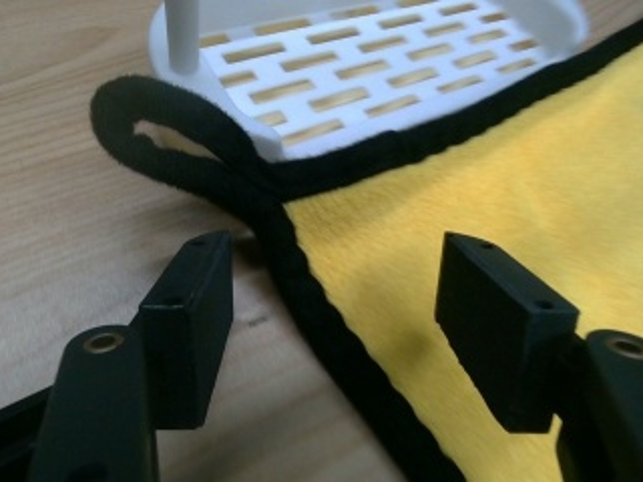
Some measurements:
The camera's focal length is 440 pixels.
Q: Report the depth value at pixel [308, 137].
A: The depth is 5.0 inches.
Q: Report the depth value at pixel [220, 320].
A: The depth is 3.2 inches.
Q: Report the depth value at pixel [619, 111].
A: The depth is 7.2 inches.
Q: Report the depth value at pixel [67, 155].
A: The depth is 4.7 inches.
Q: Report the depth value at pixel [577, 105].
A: The depth is 7.0 inches.
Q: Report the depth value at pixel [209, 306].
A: The depth is 3.0 inches.
